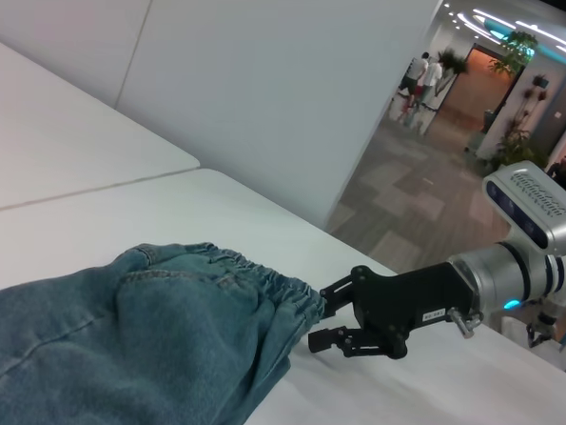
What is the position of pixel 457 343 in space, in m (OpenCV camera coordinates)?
(0.195, 0.147, 0.660)

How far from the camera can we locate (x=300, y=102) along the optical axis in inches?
31.99

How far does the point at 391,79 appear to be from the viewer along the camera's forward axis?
76.7cm

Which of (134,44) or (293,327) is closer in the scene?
(293,327)

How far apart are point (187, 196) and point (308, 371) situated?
0.305m

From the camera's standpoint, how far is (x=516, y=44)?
17.951 ft

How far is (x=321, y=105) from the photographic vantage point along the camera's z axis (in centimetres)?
80.4

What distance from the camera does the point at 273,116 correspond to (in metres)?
0.831

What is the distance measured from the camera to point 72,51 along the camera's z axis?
2.957 ft

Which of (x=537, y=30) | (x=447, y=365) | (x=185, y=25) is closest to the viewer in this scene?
(x=447, y=365)

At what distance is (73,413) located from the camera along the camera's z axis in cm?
33.1

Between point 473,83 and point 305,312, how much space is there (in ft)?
18.610

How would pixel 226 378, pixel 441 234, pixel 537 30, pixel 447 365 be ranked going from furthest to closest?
pixel 537 30, pixel 441 234, pixel 447 365, pixel 226 378

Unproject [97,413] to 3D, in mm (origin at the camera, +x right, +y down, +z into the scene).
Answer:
(-108, 117, 339)

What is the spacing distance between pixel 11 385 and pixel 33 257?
150mm

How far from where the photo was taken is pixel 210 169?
2.753ft

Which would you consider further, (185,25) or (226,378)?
(185,25)

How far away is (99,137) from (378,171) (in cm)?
355.1

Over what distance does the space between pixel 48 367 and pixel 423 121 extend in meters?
5.508

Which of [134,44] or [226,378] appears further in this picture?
[134,44]

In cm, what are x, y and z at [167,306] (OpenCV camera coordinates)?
(-7.6, 6.2, 38.2)

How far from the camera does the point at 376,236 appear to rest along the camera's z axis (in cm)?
290.9

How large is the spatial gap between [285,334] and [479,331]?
1.266 ft
